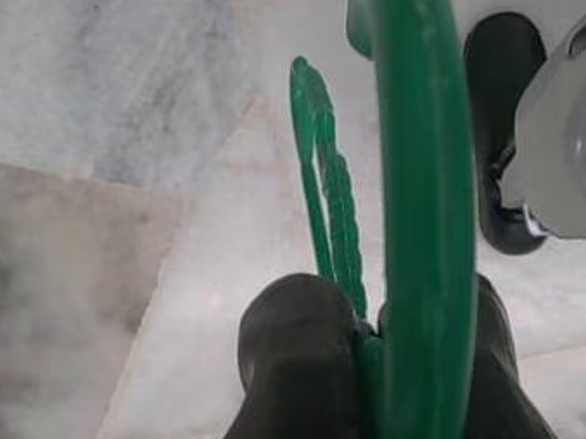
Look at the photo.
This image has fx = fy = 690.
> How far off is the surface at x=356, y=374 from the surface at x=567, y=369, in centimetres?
62.1 centimetres
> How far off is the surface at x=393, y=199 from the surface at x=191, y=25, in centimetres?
60.8 centimetres
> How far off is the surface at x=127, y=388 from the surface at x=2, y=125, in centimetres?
28.5 centimetres
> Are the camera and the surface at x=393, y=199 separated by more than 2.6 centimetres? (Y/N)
Y
